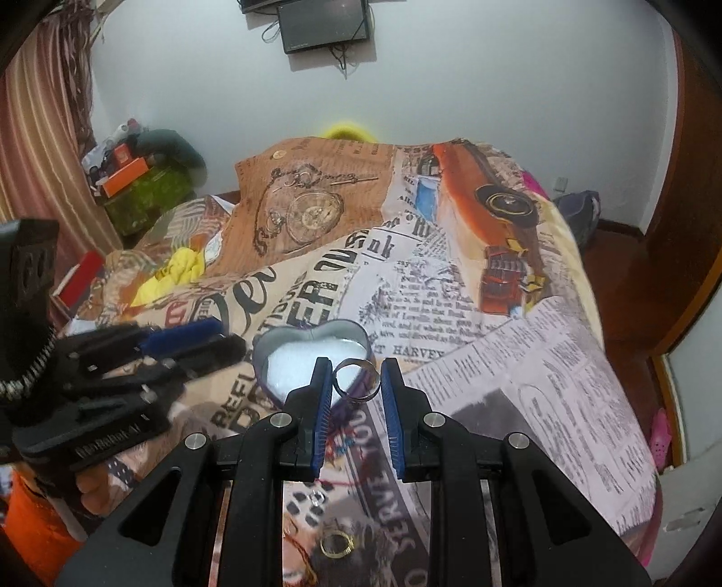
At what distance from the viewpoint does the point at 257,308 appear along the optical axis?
34.1 cm

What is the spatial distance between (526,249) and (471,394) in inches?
14.74

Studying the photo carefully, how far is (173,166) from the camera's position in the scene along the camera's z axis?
1.280 metres

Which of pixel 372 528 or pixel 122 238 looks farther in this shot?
pixel 122 238

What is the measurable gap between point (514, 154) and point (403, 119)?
60.8 cm

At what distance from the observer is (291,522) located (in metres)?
0.141

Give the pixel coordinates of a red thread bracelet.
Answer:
[343, 444]

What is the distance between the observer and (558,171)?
1.118 metres

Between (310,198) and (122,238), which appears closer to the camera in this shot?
(310,198)

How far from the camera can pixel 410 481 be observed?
0.067 m

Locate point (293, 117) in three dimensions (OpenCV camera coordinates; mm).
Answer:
(-302, -929, 1194)

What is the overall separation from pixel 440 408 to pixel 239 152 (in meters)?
1.645

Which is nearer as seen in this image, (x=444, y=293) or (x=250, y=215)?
(x=444, y=293)

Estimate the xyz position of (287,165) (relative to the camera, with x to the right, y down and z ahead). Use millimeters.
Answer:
(-149, -308, 586)

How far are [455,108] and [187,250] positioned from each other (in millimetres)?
1278

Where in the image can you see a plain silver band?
[356,375]

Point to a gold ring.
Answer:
(336,544)

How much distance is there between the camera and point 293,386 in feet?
0.696

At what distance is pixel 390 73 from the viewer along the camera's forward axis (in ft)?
3.186

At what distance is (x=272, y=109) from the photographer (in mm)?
1162
